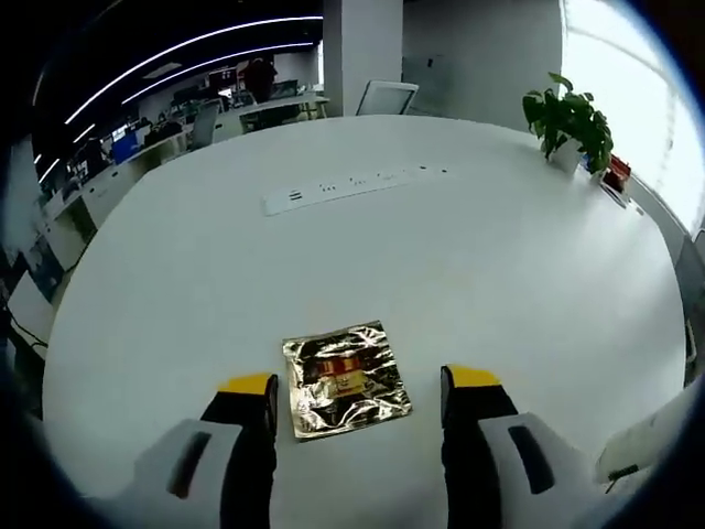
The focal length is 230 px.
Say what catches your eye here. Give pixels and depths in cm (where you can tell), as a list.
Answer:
- white tabletop [475,254]: 19.6 cm
- gold foil sachet [346,378]: 12.2 cm
- potted plant [570,121]

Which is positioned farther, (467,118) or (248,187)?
(467,118)

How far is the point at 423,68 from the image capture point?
7.312ft

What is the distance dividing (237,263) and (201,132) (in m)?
1.772

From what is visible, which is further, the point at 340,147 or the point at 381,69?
the point at 381,69

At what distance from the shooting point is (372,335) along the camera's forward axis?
5.60 inches

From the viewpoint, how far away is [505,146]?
55.7 cm

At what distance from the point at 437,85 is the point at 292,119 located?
1.978m

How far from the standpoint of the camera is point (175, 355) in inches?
4.85

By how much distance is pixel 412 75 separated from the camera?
96.34 inches

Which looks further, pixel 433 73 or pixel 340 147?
pixel 433 73

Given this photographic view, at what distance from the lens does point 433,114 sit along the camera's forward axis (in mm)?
2528

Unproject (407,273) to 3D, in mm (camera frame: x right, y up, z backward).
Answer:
(38, -8, -180)

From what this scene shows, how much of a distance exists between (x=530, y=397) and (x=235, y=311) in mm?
216

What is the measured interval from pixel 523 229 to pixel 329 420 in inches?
10.93

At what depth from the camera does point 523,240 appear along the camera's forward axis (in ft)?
0.696

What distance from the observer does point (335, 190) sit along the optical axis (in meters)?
0.281

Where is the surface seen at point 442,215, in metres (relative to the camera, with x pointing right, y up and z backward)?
(0.092, 0.053, -0.240)
